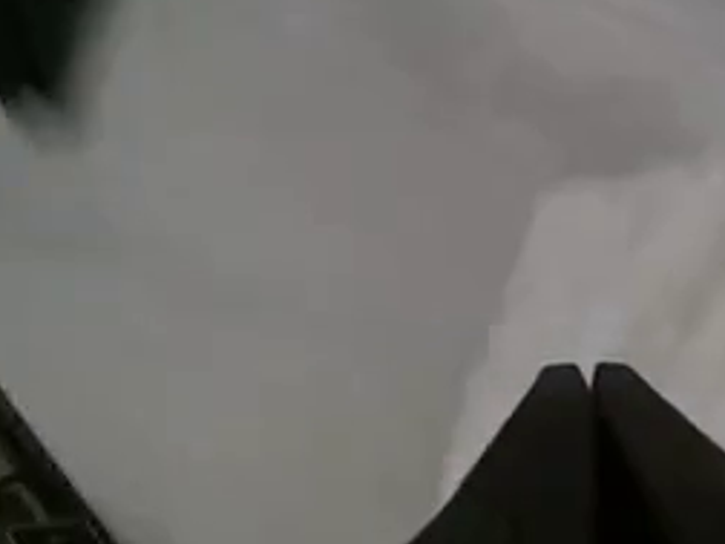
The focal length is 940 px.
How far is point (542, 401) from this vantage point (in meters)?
0.088

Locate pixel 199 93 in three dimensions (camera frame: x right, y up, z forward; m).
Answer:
(-0.080, 0.091, 0.485)

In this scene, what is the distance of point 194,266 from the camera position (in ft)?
1.506

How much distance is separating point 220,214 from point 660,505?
40.1cm

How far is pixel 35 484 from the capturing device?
487 mm

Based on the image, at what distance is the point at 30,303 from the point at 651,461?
1.611ft

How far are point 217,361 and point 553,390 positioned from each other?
355 millimetres

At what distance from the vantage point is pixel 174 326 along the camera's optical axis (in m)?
0.458

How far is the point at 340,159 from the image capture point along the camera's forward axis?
419mm

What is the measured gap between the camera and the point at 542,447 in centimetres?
7.9

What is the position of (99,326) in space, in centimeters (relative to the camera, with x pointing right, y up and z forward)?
(-12.9, -2.7, 48.9)

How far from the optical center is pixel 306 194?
0.428 m

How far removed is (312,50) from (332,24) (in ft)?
0.051

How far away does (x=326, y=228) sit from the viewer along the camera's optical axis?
415 millimetres

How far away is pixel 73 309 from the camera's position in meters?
0.503

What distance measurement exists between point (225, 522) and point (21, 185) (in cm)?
25.0

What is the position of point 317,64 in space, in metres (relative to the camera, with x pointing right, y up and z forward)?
(-0.019, 0.097, 0.440)
